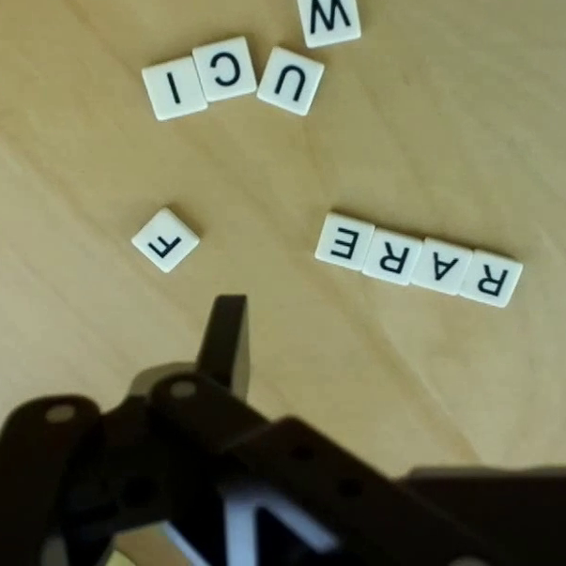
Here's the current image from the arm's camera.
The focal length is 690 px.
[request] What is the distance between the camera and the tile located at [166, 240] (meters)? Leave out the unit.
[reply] 0.258
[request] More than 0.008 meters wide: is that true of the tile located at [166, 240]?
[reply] Yep
